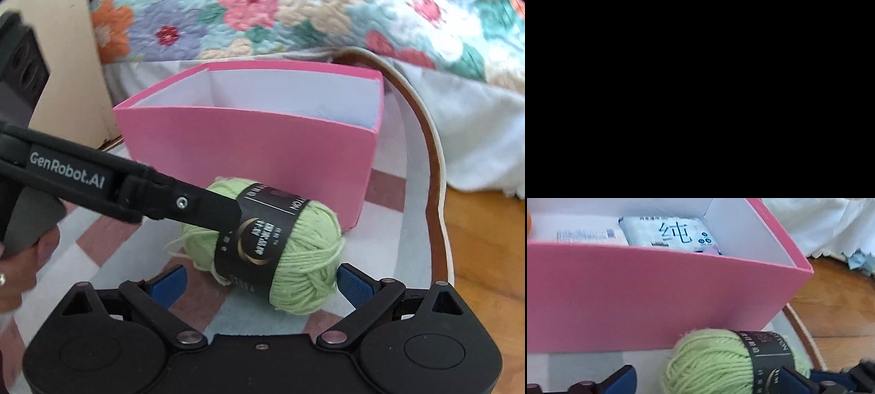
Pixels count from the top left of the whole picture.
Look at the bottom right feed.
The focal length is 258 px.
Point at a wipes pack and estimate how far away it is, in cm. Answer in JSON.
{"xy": [672, 234], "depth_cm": 31.3}
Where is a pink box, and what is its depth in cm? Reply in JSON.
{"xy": [620, 293], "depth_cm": 15.2}
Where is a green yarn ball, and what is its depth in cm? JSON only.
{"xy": [713, 383], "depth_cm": 15.0}
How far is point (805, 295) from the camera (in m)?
0.421
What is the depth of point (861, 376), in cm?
18.1
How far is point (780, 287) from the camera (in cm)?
20.5
